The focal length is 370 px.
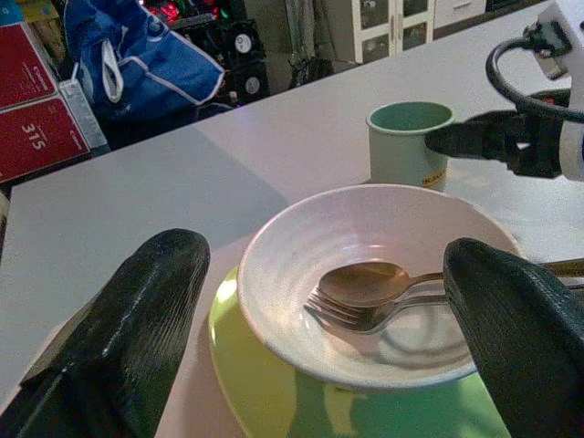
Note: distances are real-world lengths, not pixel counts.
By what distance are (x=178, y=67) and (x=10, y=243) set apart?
473mm

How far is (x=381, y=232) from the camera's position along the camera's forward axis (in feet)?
0.877

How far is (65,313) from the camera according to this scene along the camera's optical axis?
1.039ft

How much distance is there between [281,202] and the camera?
1.336ft

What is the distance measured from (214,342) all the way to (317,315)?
0.073 metres

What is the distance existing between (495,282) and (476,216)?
0.172 m

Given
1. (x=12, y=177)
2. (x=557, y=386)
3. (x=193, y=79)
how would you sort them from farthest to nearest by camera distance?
(x=193, y=79), (x=12, y=177), (x=557, y=386)

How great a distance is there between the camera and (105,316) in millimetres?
62

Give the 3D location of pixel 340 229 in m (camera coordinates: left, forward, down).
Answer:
(-0.032, 0.271, 0.008)

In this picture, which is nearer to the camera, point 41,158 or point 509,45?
point 509,45

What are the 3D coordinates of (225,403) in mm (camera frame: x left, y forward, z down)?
(43, 224, 112)

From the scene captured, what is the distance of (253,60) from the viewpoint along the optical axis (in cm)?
100.8

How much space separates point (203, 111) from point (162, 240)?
76.4cm

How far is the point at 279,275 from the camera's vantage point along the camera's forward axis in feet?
0.787

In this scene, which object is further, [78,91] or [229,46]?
[229,46]

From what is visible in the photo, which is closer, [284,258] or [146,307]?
[146,307]

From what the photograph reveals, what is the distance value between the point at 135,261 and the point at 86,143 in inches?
27.08

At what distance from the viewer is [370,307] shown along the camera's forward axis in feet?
0.758

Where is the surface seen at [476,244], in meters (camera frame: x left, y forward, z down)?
(-0.042, 0.087, 0.006)

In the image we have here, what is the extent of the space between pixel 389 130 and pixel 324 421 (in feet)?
0.769

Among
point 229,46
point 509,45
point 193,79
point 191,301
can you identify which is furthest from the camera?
point 229,46

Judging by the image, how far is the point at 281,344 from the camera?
0.589 ft

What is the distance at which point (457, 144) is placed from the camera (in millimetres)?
291
